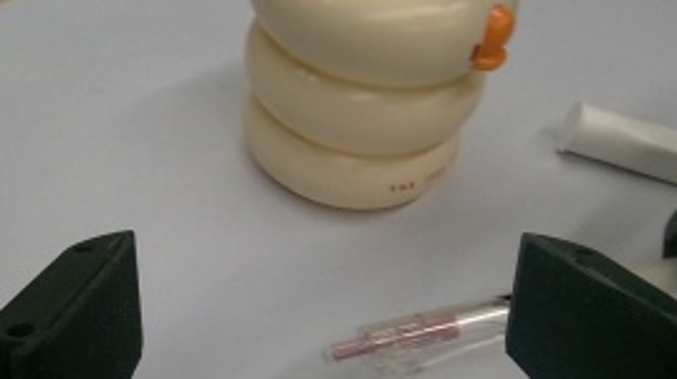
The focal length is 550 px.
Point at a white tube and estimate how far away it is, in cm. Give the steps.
Location: (655, 150)
Endpoints: (648, 175), (662, 126)
Apparent size = sqrt((662 - 648)**2 + (175 - 126)**2) = 51 px
Actual size ~ 2.4 cm
Distance = focal length * actual size / apparent size = 550 * 2.4 / 51 = 25.9 cm
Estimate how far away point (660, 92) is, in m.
0.335
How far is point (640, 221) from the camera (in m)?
0.264
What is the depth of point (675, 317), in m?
0.072
